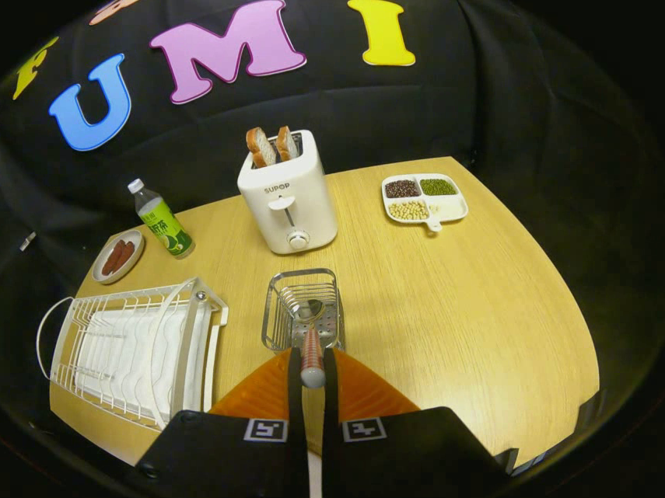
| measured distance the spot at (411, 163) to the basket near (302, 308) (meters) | 0.511 |
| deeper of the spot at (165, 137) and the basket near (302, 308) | spot at (165, 137) |
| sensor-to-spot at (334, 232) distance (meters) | 0.414 |
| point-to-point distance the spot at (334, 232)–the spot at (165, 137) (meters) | 0.549 |
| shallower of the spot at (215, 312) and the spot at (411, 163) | spot at (215, 312) |
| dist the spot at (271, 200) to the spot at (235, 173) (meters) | 0.403 |
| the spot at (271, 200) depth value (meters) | 0.332 |
